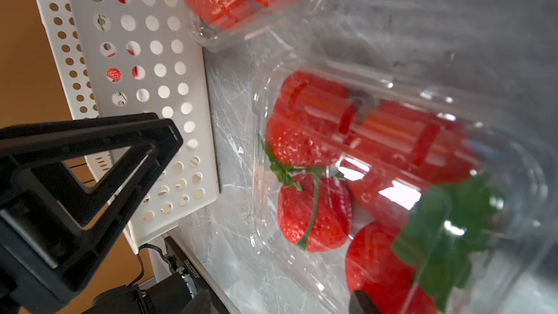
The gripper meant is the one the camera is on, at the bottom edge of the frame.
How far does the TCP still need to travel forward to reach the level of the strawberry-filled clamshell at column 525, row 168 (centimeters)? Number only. 1.2
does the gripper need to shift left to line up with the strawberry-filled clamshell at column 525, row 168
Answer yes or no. No.
